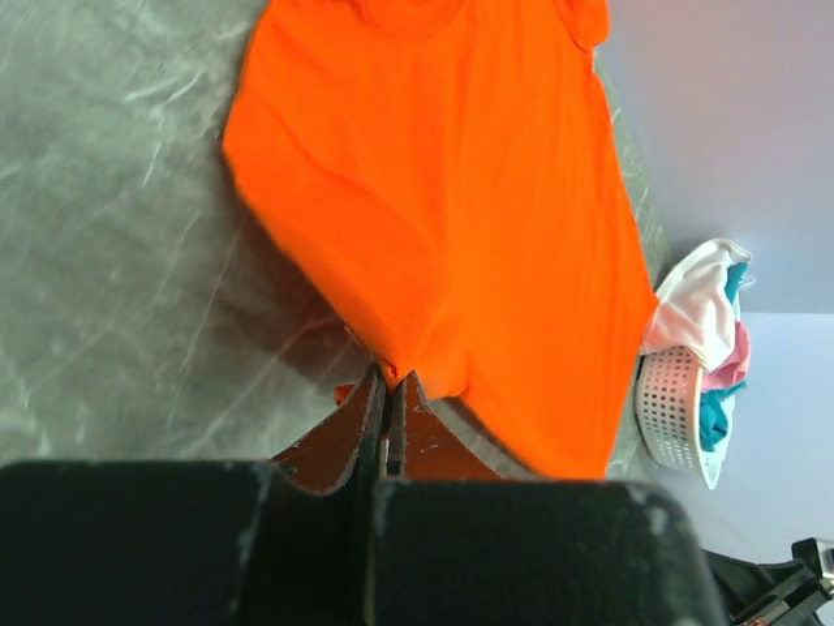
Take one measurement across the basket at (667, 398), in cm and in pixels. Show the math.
Actual span ≈ 20.0 cm
Edge pixels: (645, 360), (717, 478)
Apparent span = √((717 − 645)² + (478 − 360)²) = 138 px
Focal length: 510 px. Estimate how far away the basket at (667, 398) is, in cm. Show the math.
Distance = focal length × actual span ÷ apparent span = 510 × 20.0 ÷ 138 = 73.9 cm
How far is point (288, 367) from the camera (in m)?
0.269
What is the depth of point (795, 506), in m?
0.749
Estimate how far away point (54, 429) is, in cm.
18.8
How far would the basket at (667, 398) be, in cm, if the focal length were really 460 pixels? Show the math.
Distance = focal length × actual span ÷ apparent span = 460 × 20.0 ÷ 138 = 66.7 cm
